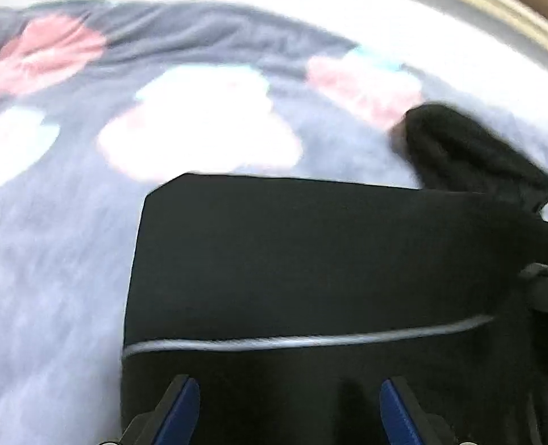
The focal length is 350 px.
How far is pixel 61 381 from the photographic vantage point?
0.206m

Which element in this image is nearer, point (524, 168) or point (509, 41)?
point (524, 168)

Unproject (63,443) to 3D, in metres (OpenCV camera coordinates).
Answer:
(-0.152, 0.144, 0.177)

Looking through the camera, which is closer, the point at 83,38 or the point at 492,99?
the point at 83,38

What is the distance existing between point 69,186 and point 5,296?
0.453ft

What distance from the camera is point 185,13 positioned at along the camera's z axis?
58.9 centimetres

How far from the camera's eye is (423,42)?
0.648 meters

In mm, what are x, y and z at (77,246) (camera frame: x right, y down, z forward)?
(-180, 15, 286)

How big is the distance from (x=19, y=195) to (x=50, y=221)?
6.9 cm

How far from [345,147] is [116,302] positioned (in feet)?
1.115

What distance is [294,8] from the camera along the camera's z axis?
25.34 inches

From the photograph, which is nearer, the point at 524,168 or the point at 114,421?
the point at 114,421

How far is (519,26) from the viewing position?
0.525 m

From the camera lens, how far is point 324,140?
1.504 ft

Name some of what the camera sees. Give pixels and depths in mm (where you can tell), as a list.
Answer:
- flowery bedspread (16, 253): 269 mm
- black jacket (317, 293)

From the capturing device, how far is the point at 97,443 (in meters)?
0.184

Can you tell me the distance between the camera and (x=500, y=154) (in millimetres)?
458

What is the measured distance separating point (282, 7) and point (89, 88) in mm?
418
